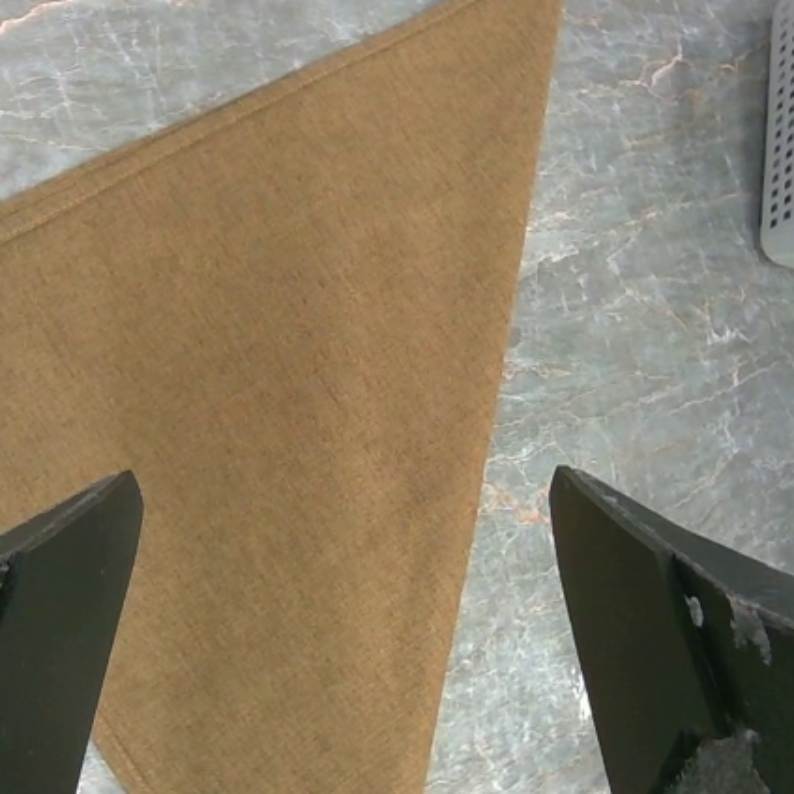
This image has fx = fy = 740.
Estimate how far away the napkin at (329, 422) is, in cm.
39.3
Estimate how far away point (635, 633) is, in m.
0.105
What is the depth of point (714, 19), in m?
0.501
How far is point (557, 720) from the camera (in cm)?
41.3
